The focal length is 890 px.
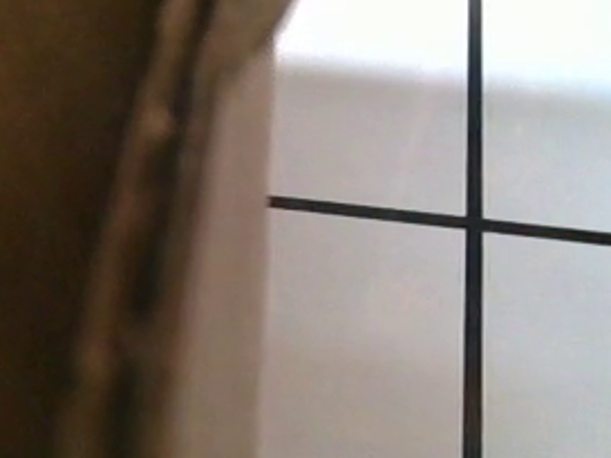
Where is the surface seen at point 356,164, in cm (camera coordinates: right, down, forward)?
(1.3, -1.7, 23.4)

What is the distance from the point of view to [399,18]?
26.9 cm

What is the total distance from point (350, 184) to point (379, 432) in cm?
6.8

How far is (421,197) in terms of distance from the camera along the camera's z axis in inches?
8.95

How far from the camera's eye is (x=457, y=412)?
19.2 cm

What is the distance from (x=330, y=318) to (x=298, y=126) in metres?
0.061

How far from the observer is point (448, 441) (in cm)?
18.7

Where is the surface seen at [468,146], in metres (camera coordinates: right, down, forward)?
(0.042, -0.022, 0.239)

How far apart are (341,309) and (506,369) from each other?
3.7 centimetres

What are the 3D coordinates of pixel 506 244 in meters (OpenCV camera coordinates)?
(0.047, 0.004, 0.219)

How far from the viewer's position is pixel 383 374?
0.196 metres

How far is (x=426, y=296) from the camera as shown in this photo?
0.687 feet

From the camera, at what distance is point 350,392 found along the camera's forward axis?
0.193 metres

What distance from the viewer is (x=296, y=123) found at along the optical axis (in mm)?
242

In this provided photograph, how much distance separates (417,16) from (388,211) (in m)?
0.075

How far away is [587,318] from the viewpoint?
20.8cm
